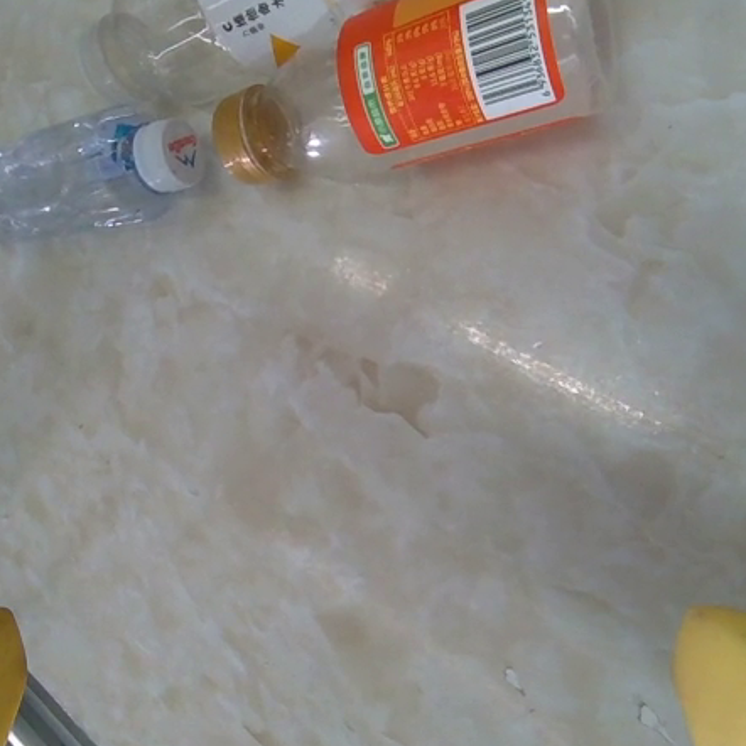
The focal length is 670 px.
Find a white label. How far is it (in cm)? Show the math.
Location: (500, 21)
Endpoints: (468, 57), (541, 44)
Apparent size = √((541 − 468)² + (57 − 44)²) = 74 px
Actual size ≈ 2.3 cm
Depth = focal length × actual size ÷ apparent size = 670 × 2.3 ÷ 74 = 20.8 cm
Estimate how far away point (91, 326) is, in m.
0.384
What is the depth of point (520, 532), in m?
0.269
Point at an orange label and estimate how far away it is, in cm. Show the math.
Location: (451, 58)
Endpoints: (341, 88), (549, 28)
Apparent size = √((549 − 341)² + (88 − 28)²) = 216 px
Actual size ≈ 7.3 cm
Depth = focal length × actual size ÷ apparent size = 670 × 7.3 ÷ 216 = 22.6 cm
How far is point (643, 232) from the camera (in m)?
0.245
